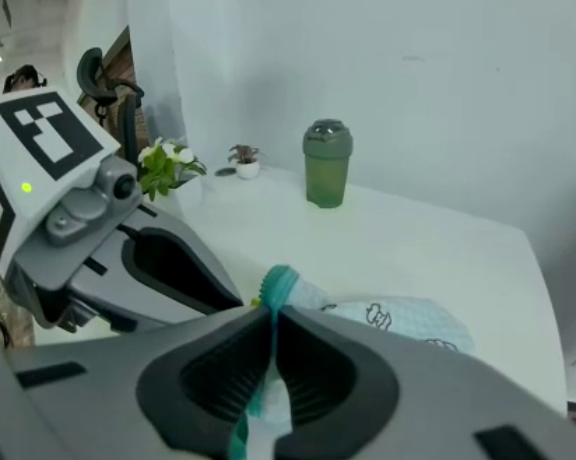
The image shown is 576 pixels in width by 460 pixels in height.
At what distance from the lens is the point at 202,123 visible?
60.5 cm

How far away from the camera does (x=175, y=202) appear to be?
34.5 cm

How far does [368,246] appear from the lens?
30.5 cm

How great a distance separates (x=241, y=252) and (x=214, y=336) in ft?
0.77

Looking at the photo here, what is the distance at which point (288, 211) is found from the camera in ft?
1.28

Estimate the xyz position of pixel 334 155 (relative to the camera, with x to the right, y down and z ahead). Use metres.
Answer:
(0.076, -0.118, 0.322)

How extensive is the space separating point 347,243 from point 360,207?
0.11 meters

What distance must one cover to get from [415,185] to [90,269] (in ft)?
1.87

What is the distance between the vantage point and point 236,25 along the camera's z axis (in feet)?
1.54

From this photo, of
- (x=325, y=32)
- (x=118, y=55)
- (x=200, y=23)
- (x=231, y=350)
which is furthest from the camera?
(x=118, y=55)

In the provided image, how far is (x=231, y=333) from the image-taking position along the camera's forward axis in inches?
3.17

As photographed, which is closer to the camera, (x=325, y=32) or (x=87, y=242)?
(x=87, y=242)

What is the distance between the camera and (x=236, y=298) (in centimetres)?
14.6

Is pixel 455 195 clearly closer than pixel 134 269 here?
No

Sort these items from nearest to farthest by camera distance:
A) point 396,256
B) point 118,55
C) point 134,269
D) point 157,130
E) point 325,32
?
point 134,269
point 396,256
point 325,32
point 157,130
point 118,55

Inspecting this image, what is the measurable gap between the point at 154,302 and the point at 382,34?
57.1 cm

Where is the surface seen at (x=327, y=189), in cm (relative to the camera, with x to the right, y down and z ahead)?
(7.2, -7.2, 36.9)

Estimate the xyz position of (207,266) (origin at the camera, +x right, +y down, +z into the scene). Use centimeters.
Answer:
(-5.8, 2.7, 14.7)

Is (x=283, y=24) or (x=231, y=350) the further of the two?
(x=283, y=24)

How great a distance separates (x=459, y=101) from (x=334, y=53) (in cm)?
29.9

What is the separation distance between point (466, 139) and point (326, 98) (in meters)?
0.34

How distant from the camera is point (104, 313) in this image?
0.304ft

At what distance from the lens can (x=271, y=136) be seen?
633mm
